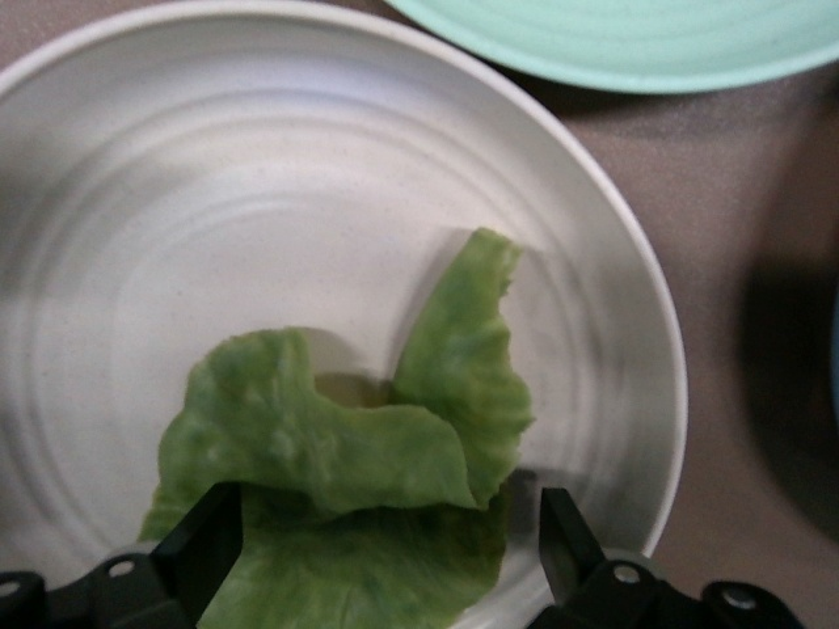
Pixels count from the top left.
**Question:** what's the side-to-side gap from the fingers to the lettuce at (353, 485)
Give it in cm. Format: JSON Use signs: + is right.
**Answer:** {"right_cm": -0.7}

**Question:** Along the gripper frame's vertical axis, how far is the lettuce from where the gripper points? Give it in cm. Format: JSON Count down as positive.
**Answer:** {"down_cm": -2.6}

